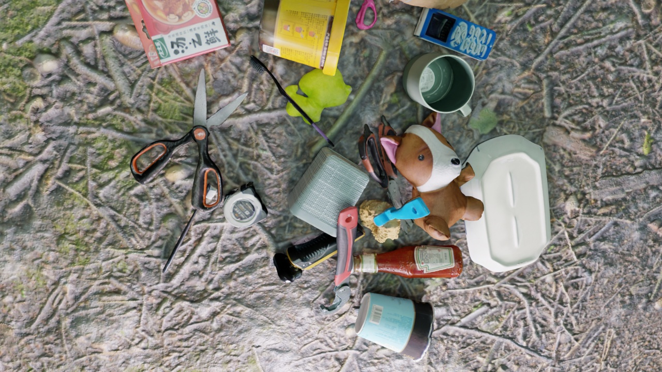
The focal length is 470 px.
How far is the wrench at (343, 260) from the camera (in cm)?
79.3
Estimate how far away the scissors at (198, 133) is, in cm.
74.6
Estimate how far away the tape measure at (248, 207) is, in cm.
78.7
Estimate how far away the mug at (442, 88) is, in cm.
72.6
